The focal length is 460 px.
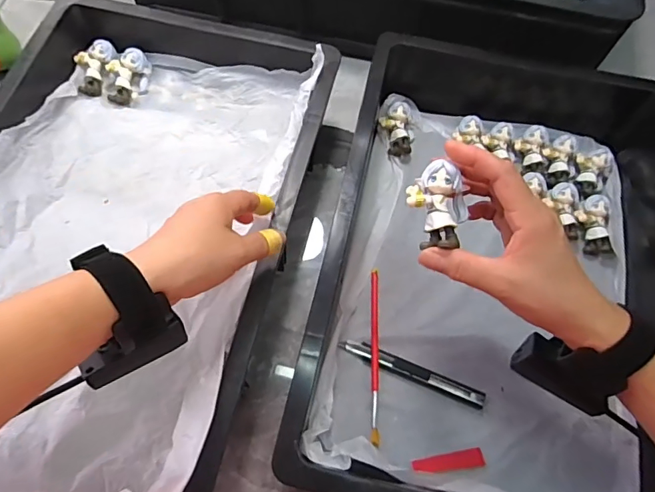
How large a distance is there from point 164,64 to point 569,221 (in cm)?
47.5

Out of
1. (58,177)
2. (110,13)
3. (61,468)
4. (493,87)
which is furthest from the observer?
(493,87)

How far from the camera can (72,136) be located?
47.6 cm

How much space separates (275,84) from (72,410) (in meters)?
0.375

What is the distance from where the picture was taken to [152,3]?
1.960 ft

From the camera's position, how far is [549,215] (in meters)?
0.300

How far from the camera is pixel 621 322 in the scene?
11.79 inches

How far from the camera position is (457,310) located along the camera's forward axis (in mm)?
464

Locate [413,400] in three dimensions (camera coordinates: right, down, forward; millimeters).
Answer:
(77, 140, 416)

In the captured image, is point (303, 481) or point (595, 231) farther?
point (595, 231)

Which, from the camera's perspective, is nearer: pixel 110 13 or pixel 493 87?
pixel 110 13

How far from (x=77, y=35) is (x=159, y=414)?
42.4 centimetres

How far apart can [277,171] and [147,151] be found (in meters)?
0.154

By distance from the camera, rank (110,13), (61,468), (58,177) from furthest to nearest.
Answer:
(110,13) → (58,177) → (61,468)

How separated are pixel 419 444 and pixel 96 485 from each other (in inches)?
10.12

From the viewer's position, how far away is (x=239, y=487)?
0.390 metres

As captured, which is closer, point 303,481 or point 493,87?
point 303,481

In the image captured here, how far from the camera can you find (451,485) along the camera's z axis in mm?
358

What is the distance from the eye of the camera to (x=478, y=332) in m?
0.451

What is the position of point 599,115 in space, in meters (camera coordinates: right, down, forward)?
(0.304, -0.145, 0.528)

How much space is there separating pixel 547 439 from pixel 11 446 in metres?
0.421

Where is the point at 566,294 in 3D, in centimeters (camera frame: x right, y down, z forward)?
(15.1, 3.1, 29.5)

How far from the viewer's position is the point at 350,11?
52.4cm
